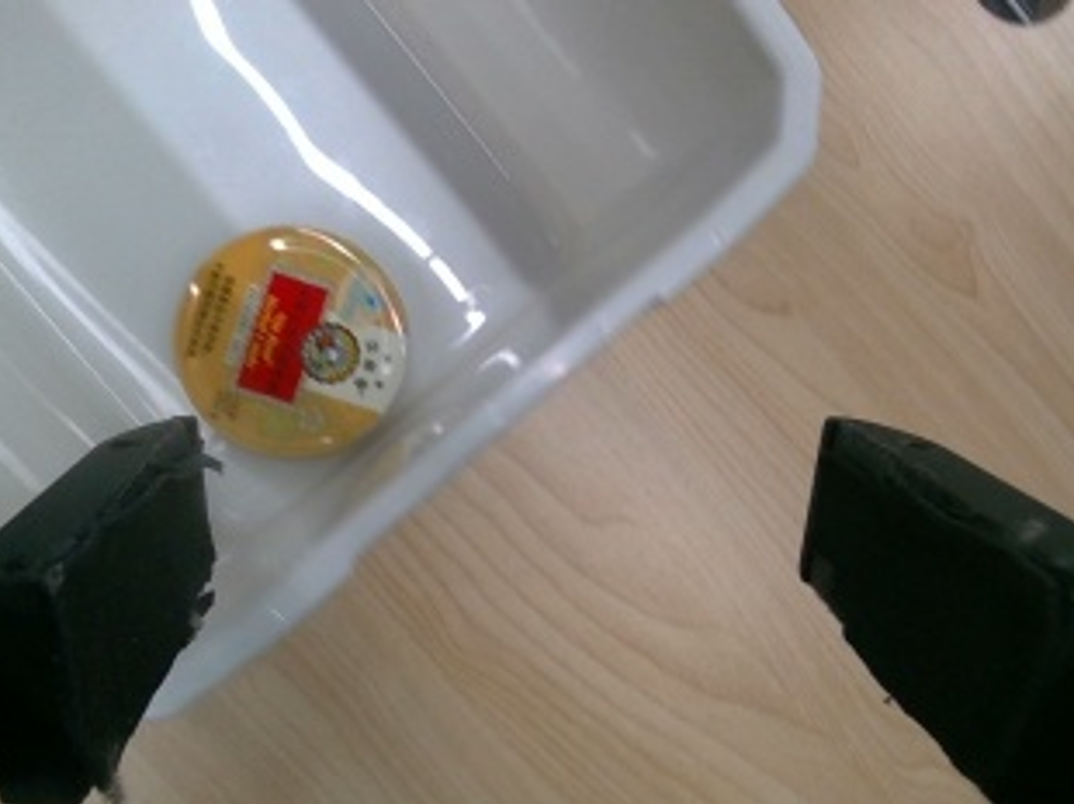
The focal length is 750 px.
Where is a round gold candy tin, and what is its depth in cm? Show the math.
Location: (292, 320)
Opposite edges: (174, 343), (403, 343)
Apparent span = 403 - 174 = 229 px
Actual span ~ 7.1 cm
Distance from the camera = focal length * actual span / apparent span = 750 * 7.1 / 229 = 23.3 cm
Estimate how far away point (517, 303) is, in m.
0.259
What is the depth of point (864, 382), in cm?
27.5
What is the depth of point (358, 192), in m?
0.253
